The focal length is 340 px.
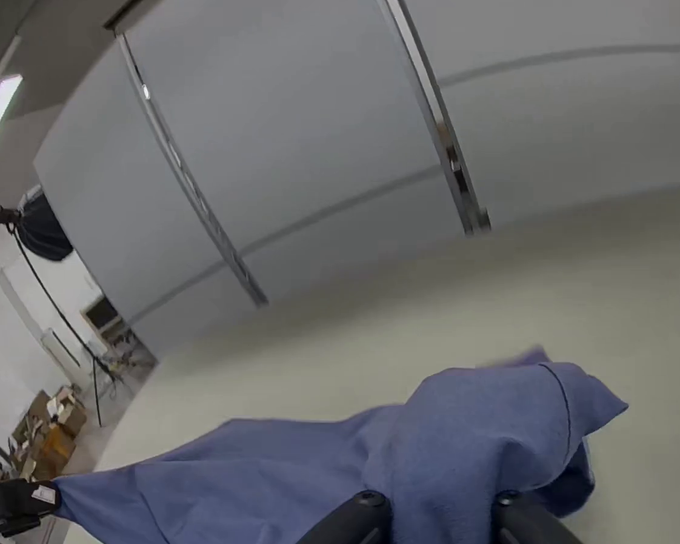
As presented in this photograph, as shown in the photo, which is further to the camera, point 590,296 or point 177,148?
point 177,148

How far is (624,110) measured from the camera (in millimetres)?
913

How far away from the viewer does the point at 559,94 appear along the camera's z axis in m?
0.972

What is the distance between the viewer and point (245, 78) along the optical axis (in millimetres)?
1207

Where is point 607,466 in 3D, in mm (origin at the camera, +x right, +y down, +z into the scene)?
(273, 200, 240)

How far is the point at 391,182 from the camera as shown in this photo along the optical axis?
4.199ft

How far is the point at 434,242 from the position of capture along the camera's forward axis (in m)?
1.349

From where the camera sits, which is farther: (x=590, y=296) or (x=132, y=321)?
(x=132, y=321)

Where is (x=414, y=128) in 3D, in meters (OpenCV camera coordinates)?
(0.240, -0.524, 1.171)

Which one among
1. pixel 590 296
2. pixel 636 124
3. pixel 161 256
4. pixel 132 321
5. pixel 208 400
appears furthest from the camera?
pixel 132 321

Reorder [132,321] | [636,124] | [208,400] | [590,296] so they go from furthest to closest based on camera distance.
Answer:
[132,321]
[636,124]
[208,400]
[590,296]

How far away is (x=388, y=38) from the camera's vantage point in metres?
1.048

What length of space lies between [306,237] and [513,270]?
3.155ft

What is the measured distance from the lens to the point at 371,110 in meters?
1.177

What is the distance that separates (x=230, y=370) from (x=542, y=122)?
50.62 inches

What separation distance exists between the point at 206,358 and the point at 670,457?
3.700ft

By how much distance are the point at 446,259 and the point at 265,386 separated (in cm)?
52.0

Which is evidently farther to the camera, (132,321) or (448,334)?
(132,321)

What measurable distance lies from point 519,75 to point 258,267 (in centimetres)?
130.1

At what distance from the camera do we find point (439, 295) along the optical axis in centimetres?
69.4

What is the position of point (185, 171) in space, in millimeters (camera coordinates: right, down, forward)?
(-684, -445, 1418)

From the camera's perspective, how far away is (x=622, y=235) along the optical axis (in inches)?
22.33

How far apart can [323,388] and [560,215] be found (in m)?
0.719
